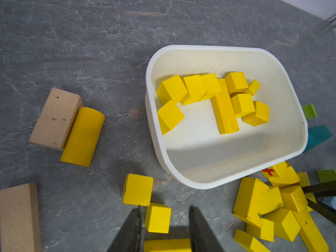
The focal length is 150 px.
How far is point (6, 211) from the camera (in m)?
0.142
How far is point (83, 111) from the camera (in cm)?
17.1
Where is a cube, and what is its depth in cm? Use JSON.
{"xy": [158, 222], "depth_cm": 17.1}
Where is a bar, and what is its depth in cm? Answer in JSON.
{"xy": [167, 251], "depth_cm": 16.2}
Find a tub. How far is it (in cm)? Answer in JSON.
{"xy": [224, 157], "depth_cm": 25.0}
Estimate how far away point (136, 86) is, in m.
0.230
